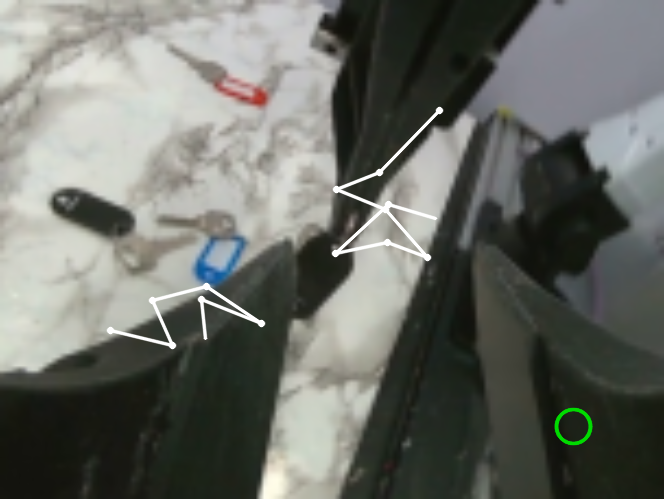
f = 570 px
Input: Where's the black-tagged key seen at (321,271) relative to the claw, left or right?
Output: Left.
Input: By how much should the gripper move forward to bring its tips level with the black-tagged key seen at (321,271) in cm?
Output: 4.0 cm.
